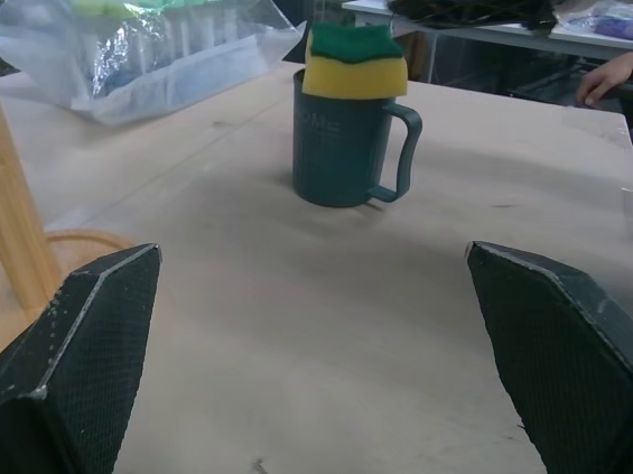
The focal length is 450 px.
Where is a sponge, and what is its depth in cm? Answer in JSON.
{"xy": [353, 62], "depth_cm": 27.6}
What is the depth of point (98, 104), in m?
0.416
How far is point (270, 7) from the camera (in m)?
0.587
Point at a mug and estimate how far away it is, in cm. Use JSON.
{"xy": [340, 133], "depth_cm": 31.4}
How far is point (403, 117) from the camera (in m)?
0.296
